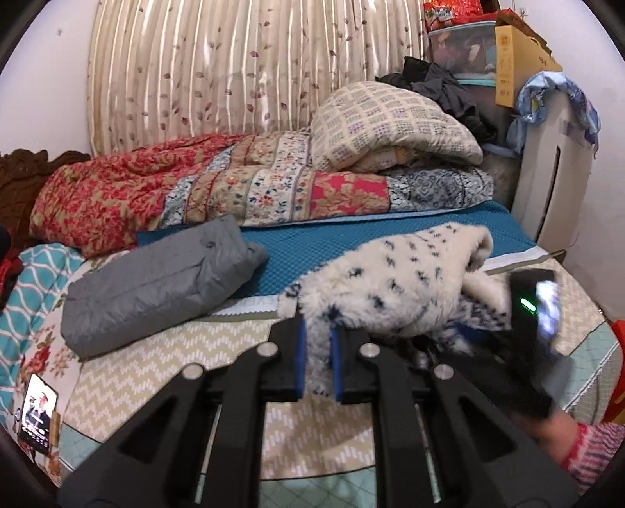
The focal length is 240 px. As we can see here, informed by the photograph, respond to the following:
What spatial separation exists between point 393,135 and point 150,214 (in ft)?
2.470

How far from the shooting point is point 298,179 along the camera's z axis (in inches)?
26.31

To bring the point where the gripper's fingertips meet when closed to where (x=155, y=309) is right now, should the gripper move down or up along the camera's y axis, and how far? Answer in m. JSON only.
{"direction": "down", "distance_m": 0.061}

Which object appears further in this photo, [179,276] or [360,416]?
[179,276]

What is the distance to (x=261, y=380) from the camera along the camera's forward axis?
0.229ft

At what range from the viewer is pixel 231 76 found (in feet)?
2.917

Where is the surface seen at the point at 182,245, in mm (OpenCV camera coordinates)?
(-263, -11, 432)

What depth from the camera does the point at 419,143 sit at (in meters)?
0.661

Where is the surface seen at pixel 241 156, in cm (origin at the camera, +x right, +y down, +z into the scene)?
(-28.0, -35.6, 84.6)

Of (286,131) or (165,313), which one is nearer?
(165,313)

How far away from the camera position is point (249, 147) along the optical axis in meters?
0.906

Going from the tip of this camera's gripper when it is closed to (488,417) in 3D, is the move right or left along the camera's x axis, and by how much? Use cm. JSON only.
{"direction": "right", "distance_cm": 5.2}

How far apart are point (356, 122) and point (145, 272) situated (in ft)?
2.450

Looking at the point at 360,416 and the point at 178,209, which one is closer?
the point at 360,416

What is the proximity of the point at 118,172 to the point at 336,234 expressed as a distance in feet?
2.851

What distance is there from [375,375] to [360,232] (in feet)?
1.869

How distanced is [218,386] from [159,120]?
51.40 inches

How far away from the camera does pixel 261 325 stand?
0.377 metres

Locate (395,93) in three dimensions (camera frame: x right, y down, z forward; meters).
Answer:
(0.313, -0.606, 0.761)

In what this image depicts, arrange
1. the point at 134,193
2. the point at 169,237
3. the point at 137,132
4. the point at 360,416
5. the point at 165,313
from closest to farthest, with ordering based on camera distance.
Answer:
1. the point at 360,416
2. the point at 165,313
3. the point at 169,237
4. the point at 134,193
5. the point at 137,132

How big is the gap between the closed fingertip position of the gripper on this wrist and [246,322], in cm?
29.0

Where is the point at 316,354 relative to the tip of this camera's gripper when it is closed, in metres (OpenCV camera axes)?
(0.001, 0.011, -0.030)

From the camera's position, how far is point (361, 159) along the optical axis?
0.720m

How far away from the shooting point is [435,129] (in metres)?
0.662

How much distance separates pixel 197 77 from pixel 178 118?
0.224 meters

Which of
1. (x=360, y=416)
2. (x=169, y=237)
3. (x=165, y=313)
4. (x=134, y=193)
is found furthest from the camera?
(x=134, y=193)

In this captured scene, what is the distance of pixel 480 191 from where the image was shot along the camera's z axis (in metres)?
0.701
